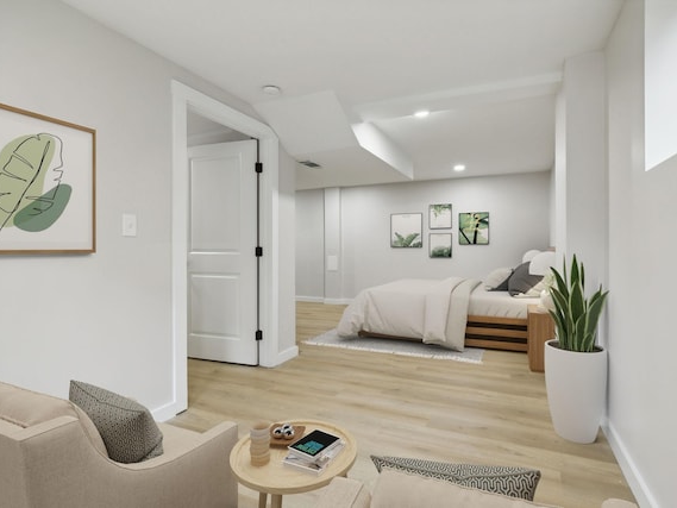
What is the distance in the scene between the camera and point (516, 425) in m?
2.30

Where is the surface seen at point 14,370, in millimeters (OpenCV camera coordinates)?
(-1442, 521, 1767)

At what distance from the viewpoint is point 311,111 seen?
3245 mm

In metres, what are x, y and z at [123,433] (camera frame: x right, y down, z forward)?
(-0.60, 0.51, 1.10)

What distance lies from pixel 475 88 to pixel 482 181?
3842 millimetres

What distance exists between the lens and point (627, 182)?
5.97 feet

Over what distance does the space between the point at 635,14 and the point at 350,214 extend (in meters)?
5.82

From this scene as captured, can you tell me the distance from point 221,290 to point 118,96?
1910 mm

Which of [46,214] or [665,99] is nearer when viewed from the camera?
[665,99]

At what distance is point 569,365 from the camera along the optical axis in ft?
6.70

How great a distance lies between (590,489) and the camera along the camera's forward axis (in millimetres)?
1671

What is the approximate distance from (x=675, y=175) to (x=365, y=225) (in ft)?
19.8

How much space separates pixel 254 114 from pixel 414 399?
104 inches

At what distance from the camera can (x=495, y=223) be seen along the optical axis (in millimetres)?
6335

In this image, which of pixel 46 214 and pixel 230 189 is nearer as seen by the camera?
pixel 46 214

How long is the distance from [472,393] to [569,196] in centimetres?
155

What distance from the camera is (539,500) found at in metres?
1.65

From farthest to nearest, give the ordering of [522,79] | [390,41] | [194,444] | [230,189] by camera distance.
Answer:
1. [230,189]
2. [522,79]
3. [390,41]
4. [194,444]

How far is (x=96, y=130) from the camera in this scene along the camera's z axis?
2.09 metres

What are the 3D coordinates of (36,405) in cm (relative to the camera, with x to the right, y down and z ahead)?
(-75, 38, 98)

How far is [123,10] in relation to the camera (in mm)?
2001

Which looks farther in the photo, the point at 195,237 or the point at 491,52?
the point at 195,237

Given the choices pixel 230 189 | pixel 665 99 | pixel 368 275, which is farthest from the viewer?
pixel 368 275
